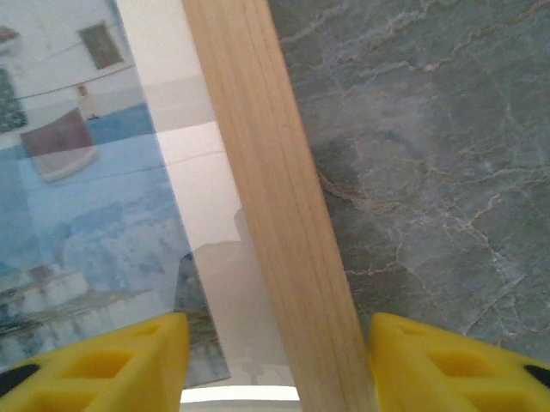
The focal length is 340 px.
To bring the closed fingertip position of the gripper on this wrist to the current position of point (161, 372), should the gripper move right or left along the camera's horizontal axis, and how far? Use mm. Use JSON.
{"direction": "left", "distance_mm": 25}

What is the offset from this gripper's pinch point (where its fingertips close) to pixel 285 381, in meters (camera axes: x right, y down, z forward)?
(0.002, 0.023, 0.015)

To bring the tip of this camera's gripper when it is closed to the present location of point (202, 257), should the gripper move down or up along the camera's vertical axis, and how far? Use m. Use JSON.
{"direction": "up", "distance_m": 0.018}

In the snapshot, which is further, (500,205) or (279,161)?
(500,205)

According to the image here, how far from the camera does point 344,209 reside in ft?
0.363

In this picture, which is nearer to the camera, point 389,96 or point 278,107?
point 278,107

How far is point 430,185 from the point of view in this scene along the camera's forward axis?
0.107 metres

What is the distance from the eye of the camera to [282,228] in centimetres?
8.4

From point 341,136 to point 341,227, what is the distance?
0.030 meters

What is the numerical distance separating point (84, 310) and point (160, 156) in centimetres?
5.8

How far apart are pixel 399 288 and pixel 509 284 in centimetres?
3.5

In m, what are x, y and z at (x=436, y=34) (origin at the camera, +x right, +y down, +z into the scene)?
(0.049, -0.053, 0.104)

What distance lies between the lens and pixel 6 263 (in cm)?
11.1

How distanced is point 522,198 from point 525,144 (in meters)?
0.017

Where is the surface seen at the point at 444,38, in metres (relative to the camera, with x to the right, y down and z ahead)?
(0.052, -0.051, 0.104)

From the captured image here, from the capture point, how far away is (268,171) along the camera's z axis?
83 mm

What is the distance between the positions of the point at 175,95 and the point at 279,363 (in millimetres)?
91

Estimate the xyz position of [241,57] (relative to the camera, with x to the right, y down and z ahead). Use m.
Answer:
(-0.009, -0.035, 0.081)

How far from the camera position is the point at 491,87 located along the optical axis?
10.3 centimetres

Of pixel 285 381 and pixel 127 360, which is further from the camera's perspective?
pixel 285 381

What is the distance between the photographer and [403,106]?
10.6 cm

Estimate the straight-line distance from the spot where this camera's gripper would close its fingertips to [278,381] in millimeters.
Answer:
28

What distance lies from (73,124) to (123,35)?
0.032m

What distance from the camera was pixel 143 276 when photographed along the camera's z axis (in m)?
0.109

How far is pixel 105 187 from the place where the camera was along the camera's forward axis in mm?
107
